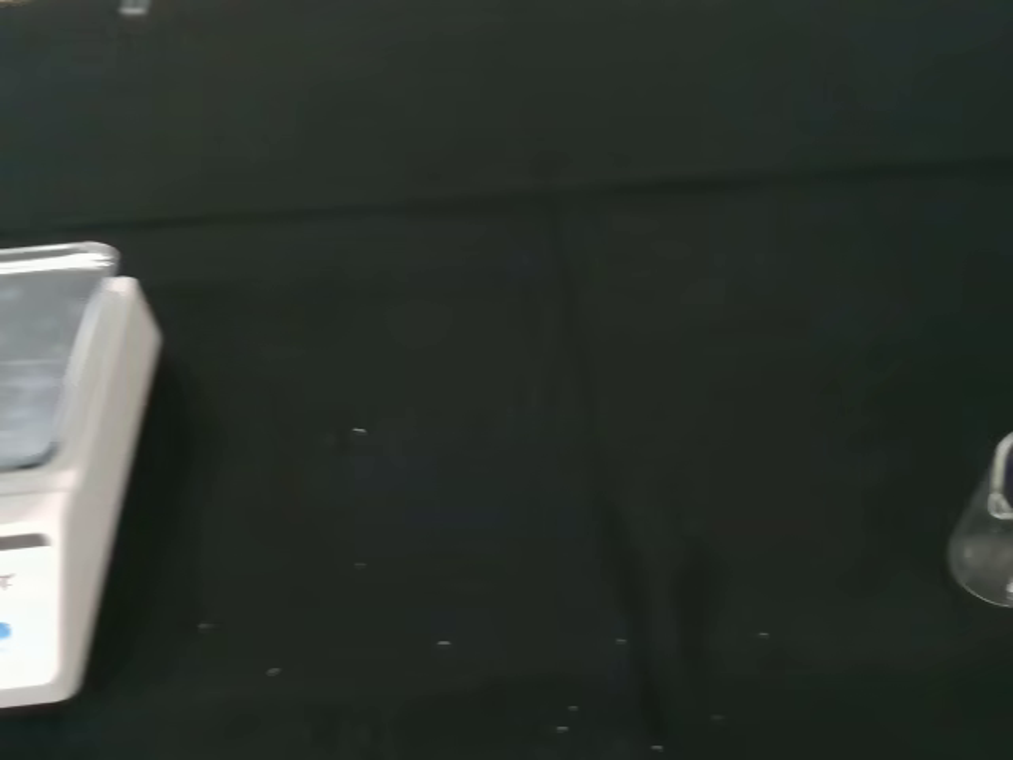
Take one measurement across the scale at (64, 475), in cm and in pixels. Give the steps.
Real span ~ 24.2 cm
Opposite edges: (80, 243), (80, 687)
Span in pixels = 687 - 243 = 444 px
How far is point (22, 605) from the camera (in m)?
0.431
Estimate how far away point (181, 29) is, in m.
0.849
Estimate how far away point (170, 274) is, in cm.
64.2
